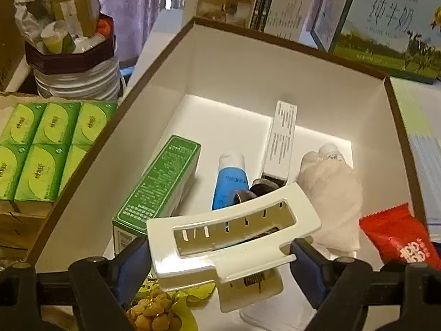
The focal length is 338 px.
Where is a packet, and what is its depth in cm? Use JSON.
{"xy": [400, 239], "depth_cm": 15.9}
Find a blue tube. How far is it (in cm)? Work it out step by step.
Pixel: (228, 178)
Edge pixels: (216, 179), (248, 185)
Apparent size = sqrt((248 - 216)^2 + (185 - 179)^2) = 33 px
Actual size ≈ 3.1 cm
Depth = focal length * actual size / apparent size = 338 * 3.1 / 33 = 31.8 cm
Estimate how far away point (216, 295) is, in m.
0.266
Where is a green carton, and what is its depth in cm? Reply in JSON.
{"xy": [158, 187], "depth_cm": 25.7}
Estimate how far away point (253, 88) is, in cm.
40.7
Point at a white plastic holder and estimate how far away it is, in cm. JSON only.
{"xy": [234, 237], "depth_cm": 15.6}
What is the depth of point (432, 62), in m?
0.555
